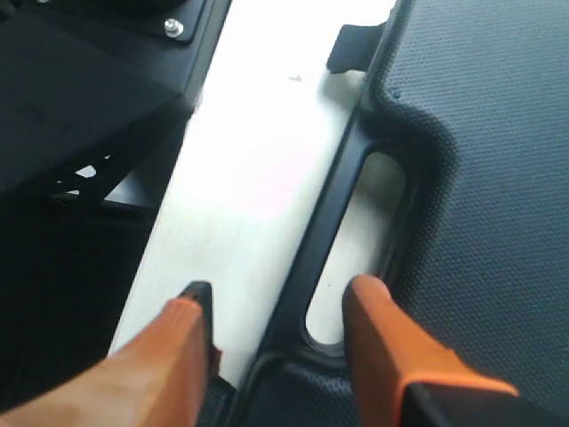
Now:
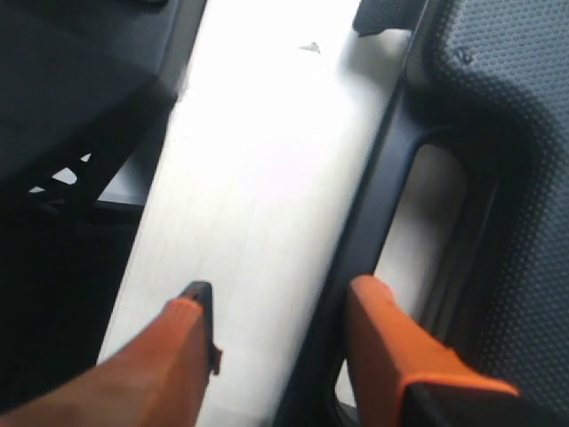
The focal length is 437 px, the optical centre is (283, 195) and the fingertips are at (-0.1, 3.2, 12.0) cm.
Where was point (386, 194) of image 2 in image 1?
[344, 187]
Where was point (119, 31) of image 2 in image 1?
[154, 60]
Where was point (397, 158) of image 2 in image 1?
[352, 162]
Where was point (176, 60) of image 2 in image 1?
[195, 83]
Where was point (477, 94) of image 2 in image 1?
[403, 119]
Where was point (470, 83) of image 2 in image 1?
[398, 111]
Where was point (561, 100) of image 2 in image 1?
[456, 124]
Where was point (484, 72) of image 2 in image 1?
[408, 104]
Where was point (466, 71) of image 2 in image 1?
[396, 103]
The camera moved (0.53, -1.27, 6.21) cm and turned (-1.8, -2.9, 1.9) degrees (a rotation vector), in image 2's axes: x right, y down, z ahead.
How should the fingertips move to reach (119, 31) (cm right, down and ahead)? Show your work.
Match in image 1: (154, 60)
Lens distortion: small
With the camera's turn undone = (154, 60) rotated by (1.8, 2.9, -1.9) degrees = (172, 51)
Shift in x = 172 - 119 = 53 px
Pixels from centre = 172 - 283 = -111 px
Depth = (focal length × move right - pixels from centre × move ahead) / shift = (437 × 0.53 - (-111) × 6.21) / 53 = (231.61 - (-689.31)) / 53 = 920.92 / 53 = 17.4 cm
Right of the camera ≈ -6.4 cm
Down from the camera ≈ -6.4 cm
Offset = (right, down, depth) - fingertips = (-6.4, -6.4, 17.4) - (-0.1, 3.2, 12.0) = (-6.3, -9.6, 5.4) cm
If I closed now, would that point be between the fingertips? no
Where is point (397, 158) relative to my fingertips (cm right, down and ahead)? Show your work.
Match in image 1: (352, 162)
Lens distortion: small
With the camera's turn undone = (352, 162) rotated by (1.8, 2.9, -1.9) degrees = (374, 145)
Shift in x = 374 - 397 = -23 px
Pixels from centre = 374 - 283 = 91 px
Depth = (focal length × move right - pixels from centre × move ahead) / shift = (437 × 0.53 - 91 × 6.21) / (-23) = (231.61 - 565.11) / (-23) = -333.5 / (-23) = 14.5 cm
Right of the camera = (x - centre x) × depth / focal length = (397 - 283) × 14.5 / 437 = 3.8 cm
Down from the camera = (y - centre y) × depth / focal length = (158 - 195) × 14.5 / 437 = -1.2 cm
Offset = (right, down, depth) - fingertips = (3.8, -1.2, 14.5) - (-0.1, 3.2, 12.0) = (3.9, -4.4, 2.5) cm
If I closed now, would that point be between the fingertips? no
